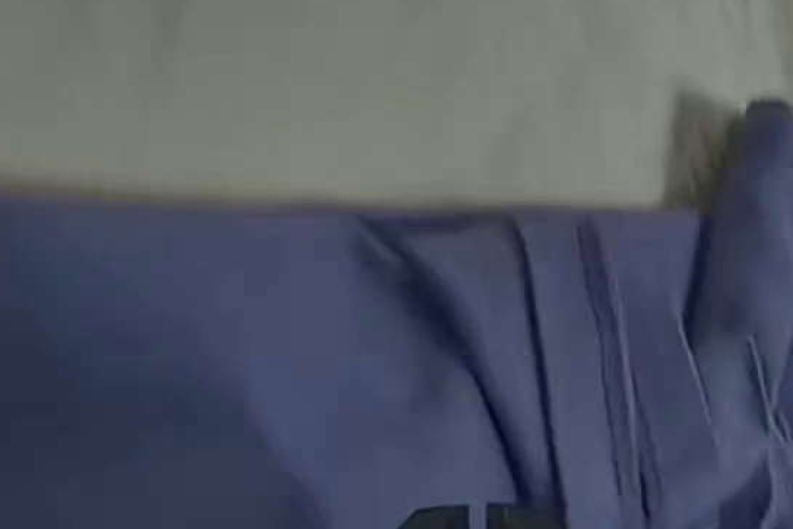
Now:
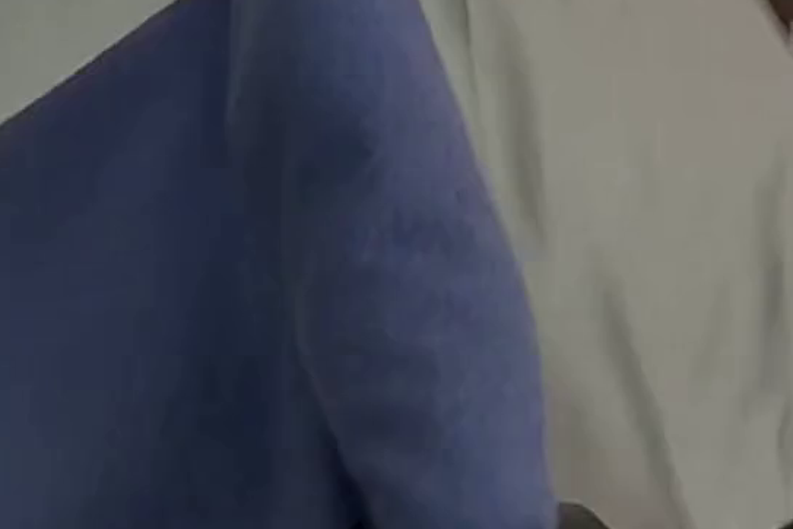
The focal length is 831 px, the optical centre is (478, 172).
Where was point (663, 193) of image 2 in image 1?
out of view
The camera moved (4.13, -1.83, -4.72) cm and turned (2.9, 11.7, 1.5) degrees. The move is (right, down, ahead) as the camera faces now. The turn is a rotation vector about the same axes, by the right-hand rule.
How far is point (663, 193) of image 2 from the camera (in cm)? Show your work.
In image 1: out of view, so can't triangulate
Estimated depth ~ 48.7 cm
